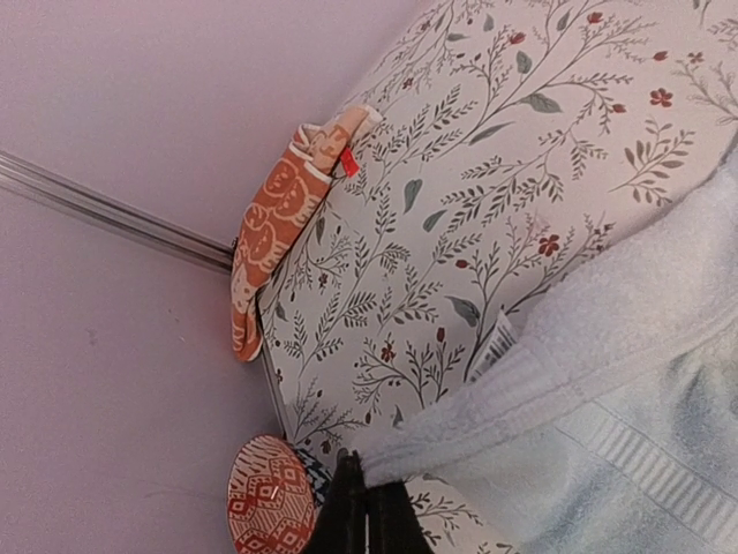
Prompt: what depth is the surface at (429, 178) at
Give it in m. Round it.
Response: Somewhere near 0.31 m.

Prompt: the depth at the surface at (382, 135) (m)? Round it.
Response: It's roughly 0.38 m from the lens.

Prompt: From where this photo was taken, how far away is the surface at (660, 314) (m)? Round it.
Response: Looks like 0.15 m.

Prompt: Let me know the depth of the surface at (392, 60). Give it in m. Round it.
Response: The depth is 0.41 m.

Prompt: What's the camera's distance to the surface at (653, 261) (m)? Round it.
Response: Estimated at 0.15 m.

